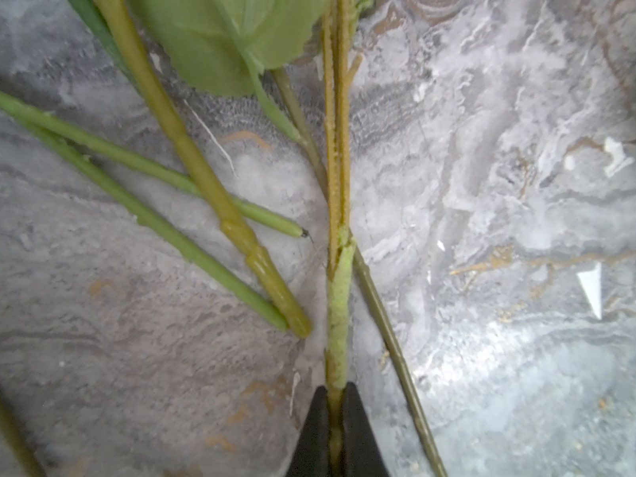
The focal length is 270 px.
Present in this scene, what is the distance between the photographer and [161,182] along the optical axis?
0.103 metres

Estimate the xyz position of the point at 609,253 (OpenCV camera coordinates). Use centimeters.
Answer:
(11.4, 0.5, 9.7)

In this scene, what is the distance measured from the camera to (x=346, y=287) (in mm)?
91

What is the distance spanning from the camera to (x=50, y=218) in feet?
0.343

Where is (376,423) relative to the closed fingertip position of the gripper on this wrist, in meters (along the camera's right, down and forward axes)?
(0.017, 0.012, 0.006)

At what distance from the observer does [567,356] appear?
9.6 cm

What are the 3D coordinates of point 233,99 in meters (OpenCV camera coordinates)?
(-0.031, -0.048, 0.103)

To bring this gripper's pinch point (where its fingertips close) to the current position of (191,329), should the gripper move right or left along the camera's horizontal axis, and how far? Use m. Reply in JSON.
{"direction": "left", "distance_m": 0.052}

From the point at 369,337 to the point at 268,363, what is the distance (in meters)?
0.039

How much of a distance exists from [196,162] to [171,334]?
2.33 inches

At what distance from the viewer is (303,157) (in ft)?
0.333

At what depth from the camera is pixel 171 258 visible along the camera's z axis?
0.103 meters

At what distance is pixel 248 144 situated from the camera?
10.3 centimetres

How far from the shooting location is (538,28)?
10.0cm

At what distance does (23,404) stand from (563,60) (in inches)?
9.33

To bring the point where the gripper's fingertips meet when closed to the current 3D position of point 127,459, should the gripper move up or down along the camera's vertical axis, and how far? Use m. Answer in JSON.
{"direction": "down", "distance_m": 0.023}

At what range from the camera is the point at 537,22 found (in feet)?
0.329

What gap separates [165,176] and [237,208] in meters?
0.028

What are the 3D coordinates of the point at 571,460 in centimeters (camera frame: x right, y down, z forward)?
(9.9, 8.1, 9.5)

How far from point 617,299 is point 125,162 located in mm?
192

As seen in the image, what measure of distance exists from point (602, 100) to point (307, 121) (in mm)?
116

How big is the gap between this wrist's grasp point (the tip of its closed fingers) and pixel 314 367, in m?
0.012
